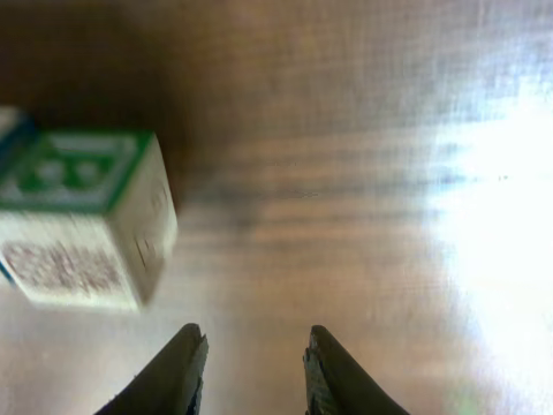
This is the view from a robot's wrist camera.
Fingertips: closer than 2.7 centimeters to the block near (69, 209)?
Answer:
no
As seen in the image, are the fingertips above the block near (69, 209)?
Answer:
no
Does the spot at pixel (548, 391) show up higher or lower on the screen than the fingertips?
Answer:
lower
